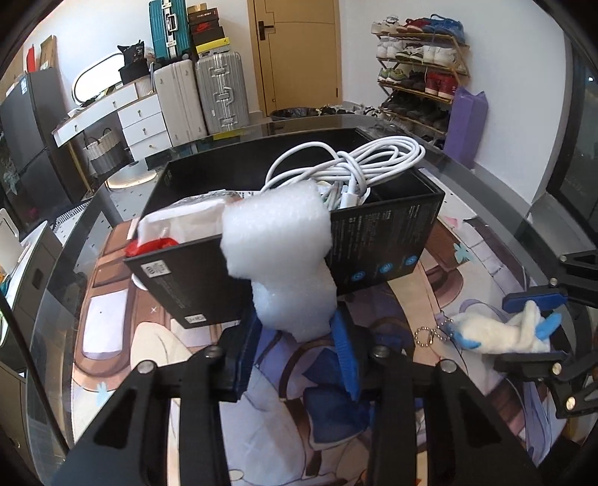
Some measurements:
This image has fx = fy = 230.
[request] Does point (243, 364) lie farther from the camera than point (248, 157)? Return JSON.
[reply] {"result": false}
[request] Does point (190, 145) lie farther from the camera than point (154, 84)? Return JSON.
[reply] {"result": false}
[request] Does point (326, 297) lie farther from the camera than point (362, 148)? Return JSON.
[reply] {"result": false}
